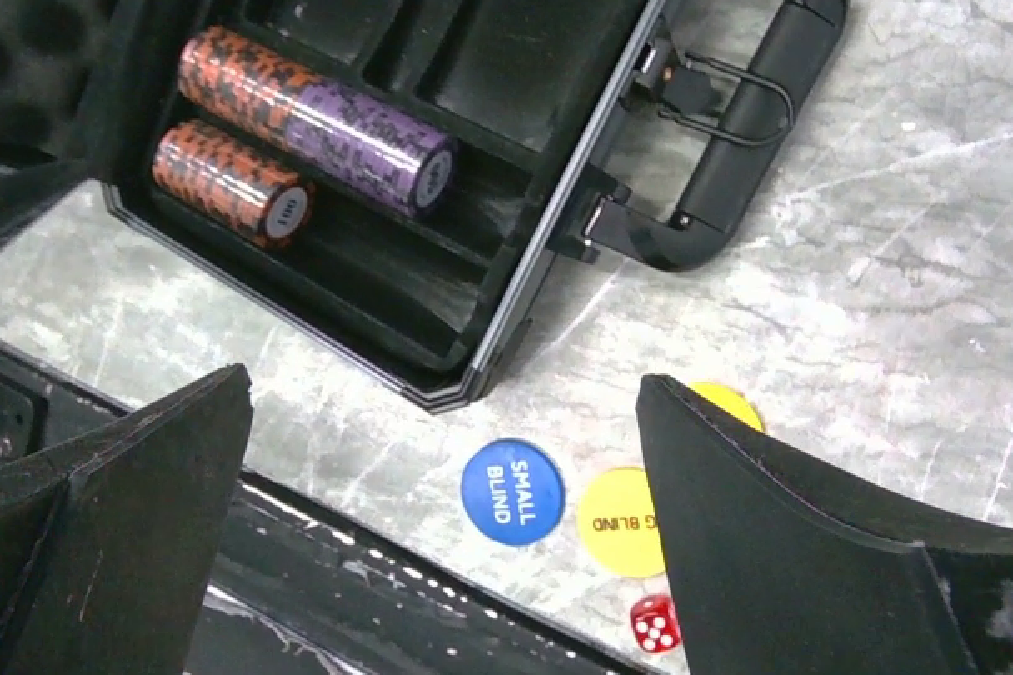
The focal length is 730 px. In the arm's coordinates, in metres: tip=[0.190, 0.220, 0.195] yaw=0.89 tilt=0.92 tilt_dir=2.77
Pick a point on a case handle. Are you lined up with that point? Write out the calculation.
Case handle: at (677, 244)
Spot straight below the gripper: (609, 332)
Offset right in the image ≈ 0.032 m
Offset up in the image ≈ 0.037 m
Image right, in the arm's axes = (cos(yaw), sin(yaw)) = (cos(0.89), sin(0.89)) = (0.629, 0.777)
Image up, in the arm's axes = (-sin(yaw), cos(yaw)) = (-0.777, 0.629)
Move = offset right × image right + offset up × image up = 0.032 × (0.629, 0.777) + 0.037 × (-0.777, 0.629) = (-0.009, 0.048) m
Goal = tip + move = (0.190, 0.220) + (-0.009, 0.048) = (0.181, 0.268) m
Distance to move = √((-0.009)² + 0.048²) = 0.049 m
Lined up (within 0.02 m)? 0.049 ≥ 0.02, so no
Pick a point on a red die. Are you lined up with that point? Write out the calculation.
Red die: at (653, 614)
Spot straight below the gripper: (609, 332)
Offset right in the image ≈ 0.021 m
Offset up in the image ≈ -0.120 m
Image right, in the arm's axes = (cos(yaw), sin(yaw)) = (cos(0.89), sin(0.89)) = (0.629, 0.777)
Image up, in the arm's axes = (-sin(yaw), cos(yaw)) = (-0.777, 0.629)
Move = offset right × image right + offset up × image up = 0.021 × (0.629, 0.777) + (-0.120) × (-0.777, 0.629) = (0.106, -0.059) m
Goal = tip + move = (0.190, 0.220) + (0.106, -0.059) = (0.296, 0.161) m
Distance to move = √(0.106² + (-0.059)²) = 0.121 m
Lined up (within 0.02 m)? 0.121 ≥ 0.02, so no
